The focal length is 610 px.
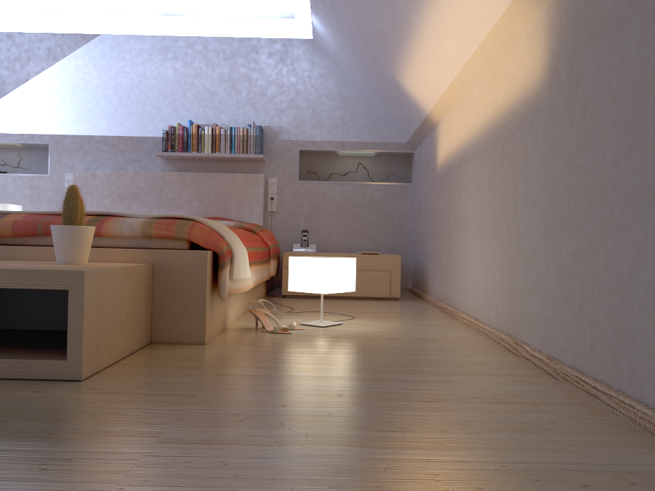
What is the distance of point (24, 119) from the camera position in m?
5.35

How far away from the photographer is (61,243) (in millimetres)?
2032

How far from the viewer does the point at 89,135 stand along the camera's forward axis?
17.5 feet

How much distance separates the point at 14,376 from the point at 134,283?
52 cm

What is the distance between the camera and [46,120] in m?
5.35

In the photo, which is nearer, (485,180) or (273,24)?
(485,180)

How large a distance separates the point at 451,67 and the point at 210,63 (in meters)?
2.81

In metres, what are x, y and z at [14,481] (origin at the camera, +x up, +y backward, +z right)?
(-0.38, -0.97, -0.50)

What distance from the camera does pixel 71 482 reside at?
3.21 ft

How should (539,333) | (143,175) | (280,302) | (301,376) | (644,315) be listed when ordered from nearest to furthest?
(644,315)
(301,376)
(539,333)
(280,302)
(143,175)

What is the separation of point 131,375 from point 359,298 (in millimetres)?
2790

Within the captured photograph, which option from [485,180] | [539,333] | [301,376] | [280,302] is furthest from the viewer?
[280,302]

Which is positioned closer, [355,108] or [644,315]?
[644,315]

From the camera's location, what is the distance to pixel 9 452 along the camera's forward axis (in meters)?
1.11

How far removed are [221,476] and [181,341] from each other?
4.42 feet

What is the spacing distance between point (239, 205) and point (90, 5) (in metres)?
2.12

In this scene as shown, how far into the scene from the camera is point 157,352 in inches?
84.2

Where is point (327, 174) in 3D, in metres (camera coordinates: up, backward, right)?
(0.66, -5.64, 0.00)

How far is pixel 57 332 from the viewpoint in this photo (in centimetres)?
217

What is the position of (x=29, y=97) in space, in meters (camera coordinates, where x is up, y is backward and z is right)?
(1.31, -5.35, -2.63)

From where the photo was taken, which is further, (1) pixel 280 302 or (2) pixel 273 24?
(2) pixel 273 24

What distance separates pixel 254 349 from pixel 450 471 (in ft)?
4.18

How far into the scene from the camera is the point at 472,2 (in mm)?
2497
